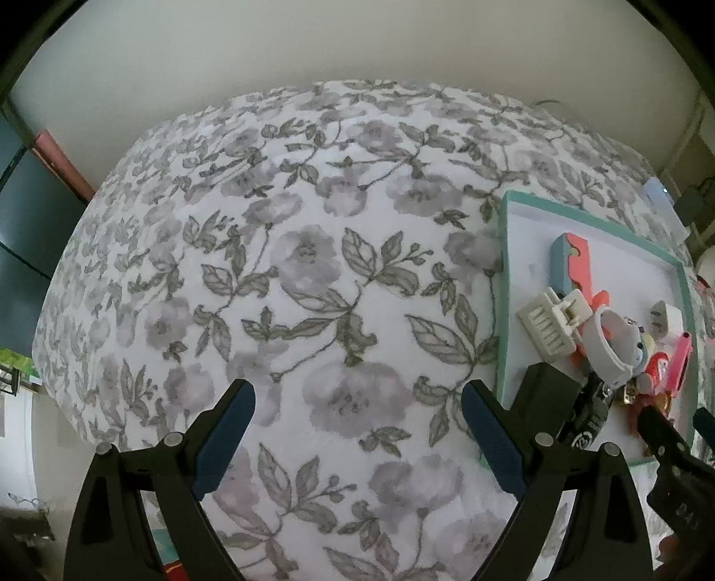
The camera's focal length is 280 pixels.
### Is it more than 10 centimetres from the camera to the spot at pixel <484, 254>?
Yes

### the depth at the spot at pixel <230, 118>?
38.7 centimetres

### What's nearer the camera in this picture, the spot at pixel <256, 131> or the spot at pixel <332, 163>?
The spot at pixel <332, 163>

